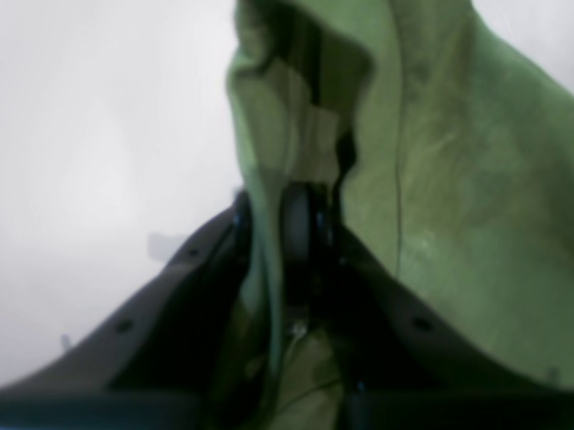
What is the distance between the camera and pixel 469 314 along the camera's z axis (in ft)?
0.454

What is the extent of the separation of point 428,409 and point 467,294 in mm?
113

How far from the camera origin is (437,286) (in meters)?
0.137

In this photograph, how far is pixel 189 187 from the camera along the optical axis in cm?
13.4

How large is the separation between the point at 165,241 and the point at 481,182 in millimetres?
132

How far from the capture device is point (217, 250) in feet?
0.272

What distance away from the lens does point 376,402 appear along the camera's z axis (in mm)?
41

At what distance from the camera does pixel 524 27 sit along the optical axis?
0.416ft

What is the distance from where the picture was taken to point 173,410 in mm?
41

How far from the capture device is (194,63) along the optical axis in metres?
0.123

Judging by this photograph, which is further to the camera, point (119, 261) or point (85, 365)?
point (119, 261)

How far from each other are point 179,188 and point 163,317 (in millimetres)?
82

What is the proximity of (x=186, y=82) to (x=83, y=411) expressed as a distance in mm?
115

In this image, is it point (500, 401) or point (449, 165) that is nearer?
point (500, 401)

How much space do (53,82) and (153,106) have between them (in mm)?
38

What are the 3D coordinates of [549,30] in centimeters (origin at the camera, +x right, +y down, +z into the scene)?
(10.1, -7.1, 12.7)

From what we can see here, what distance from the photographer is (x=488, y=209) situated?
5.23 inches

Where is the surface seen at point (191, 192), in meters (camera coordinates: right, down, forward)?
(-0.040, -0.010, 0.135)

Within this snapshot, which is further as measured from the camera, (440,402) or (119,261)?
(119,261)

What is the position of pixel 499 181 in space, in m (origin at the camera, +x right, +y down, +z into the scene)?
(0.084, -0.013, 0.131)

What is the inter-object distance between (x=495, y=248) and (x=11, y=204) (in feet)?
0.655
